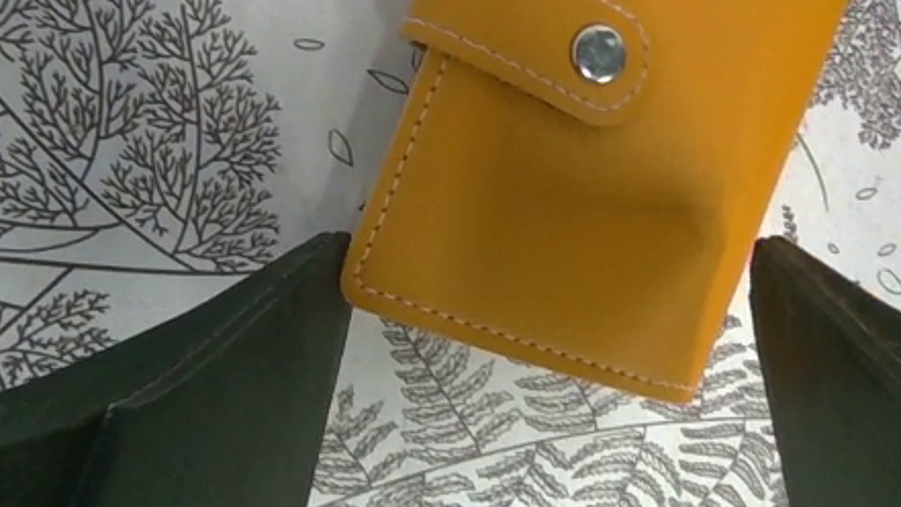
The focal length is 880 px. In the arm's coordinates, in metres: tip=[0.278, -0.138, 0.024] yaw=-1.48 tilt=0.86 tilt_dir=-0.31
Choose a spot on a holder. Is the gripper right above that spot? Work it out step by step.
Holder: at (626, 70)
Where the gripper would land: (553, 250)
Gap right in the picture ≈ 0.011 m
Gap up in the picture ≈ 0.030 m
Picture right, in the arm's axes = (cos(yaw), sin(yaw)) = (cos(-1.48), sin(-1.48)) = (0.091, -0.996)
Picture up, in the arm's axes = (-sin(yaw), cos(yaw)) = (0.996, 0.091)
Move = gap right × picture right + gap up × picture up = 0.011 × (0.091, -0.996) + 0.030 × (0.996, 0.091) = (0.031, -0.008) m
Target = tip + move = (0.278, -0.138) + (0.031, -0.008) = (0.309, -0.146) m
Length of the move = √(0.031² + (-0.008)²) = 0.032 m
Lined up (within 0.02 m)? 0.032 ≥ 0.02, so no
